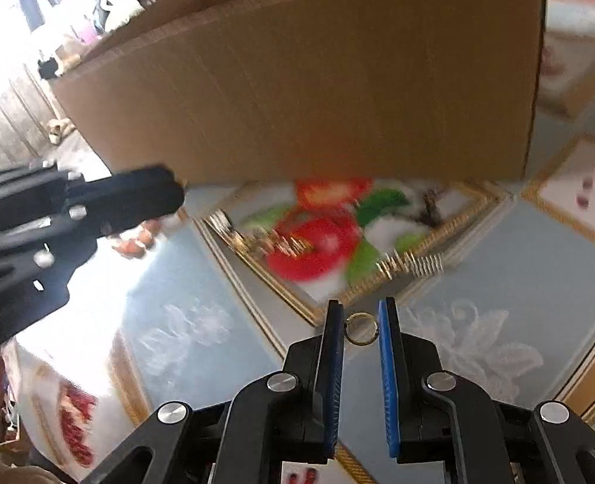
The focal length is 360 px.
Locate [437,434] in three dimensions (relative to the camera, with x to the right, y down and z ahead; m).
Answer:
(0.029, 0.044, 0.069)

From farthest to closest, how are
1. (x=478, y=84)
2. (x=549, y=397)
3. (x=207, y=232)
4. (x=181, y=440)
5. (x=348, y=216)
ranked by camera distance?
(x=207, y=232), (x=348, y=216), (x=478, y=84), (x=549, y=397), (x=181, y=440)

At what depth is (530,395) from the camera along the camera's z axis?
4.17 inches

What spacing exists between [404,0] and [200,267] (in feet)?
0.57

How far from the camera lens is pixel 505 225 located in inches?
5.92

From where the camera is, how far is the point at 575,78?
18.2 cm

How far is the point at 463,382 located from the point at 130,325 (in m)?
0.20

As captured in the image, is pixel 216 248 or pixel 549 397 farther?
pixel 216 248

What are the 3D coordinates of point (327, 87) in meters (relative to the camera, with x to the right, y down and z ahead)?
(0.011, -0.067, 0.148)

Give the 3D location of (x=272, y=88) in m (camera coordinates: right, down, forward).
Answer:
(-0.013, -0.070, 0.157)

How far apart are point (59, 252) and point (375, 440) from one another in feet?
0.47

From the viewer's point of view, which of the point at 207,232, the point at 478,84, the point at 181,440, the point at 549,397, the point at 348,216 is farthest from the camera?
the point at 207,232

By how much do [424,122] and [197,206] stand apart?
0.518 ft

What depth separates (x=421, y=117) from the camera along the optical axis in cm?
14.7

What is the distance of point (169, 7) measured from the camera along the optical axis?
0.30m

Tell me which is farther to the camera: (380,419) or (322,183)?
(322,183)

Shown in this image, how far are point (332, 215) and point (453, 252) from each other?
0.221 feet

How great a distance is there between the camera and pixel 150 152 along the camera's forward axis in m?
0.23

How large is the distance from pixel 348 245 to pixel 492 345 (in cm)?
8.4

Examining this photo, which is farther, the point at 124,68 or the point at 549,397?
the point at 124,68

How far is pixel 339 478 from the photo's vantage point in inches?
4.62

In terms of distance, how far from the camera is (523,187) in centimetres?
15.7

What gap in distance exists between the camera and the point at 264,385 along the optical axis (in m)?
0.09
